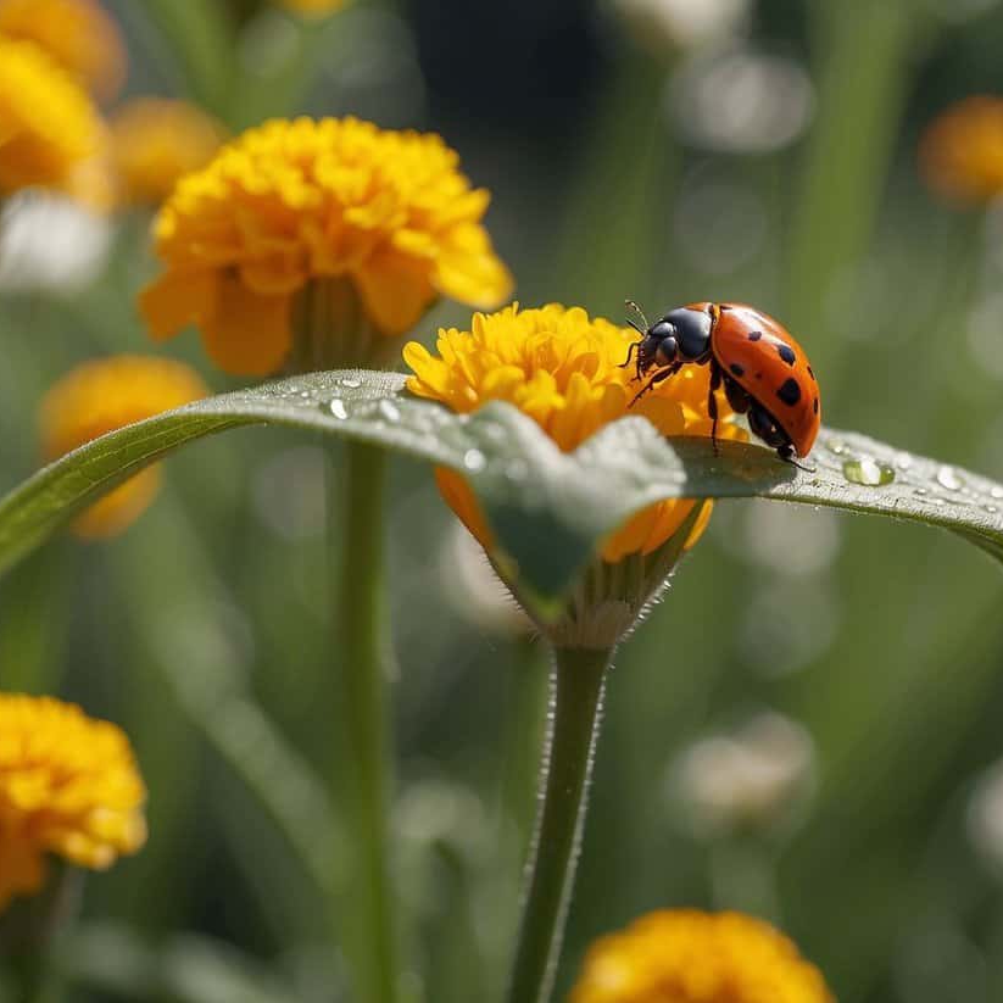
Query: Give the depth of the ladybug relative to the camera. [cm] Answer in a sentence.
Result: The depth is 8.7 cm.
